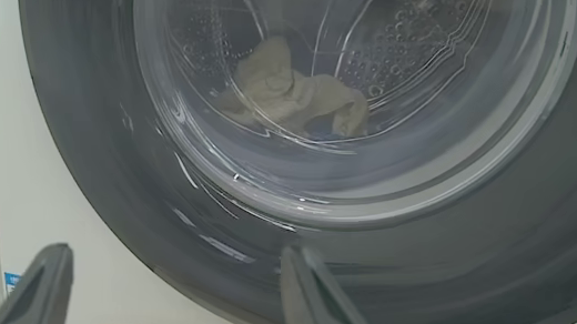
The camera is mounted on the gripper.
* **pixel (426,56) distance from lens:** 48.6 centimeters
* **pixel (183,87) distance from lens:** 48.6 centimeters
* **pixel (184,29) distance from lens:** 47.0 centimeters
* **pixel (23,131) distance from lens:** 48.3 centimeters
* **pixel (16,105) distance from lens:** 47.0 centimeters
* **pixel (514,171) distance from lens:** 43.8 centimeters
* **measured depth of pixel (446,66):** 48.2 centimeters
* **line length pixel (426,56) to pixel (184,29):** 20.4 centimeters
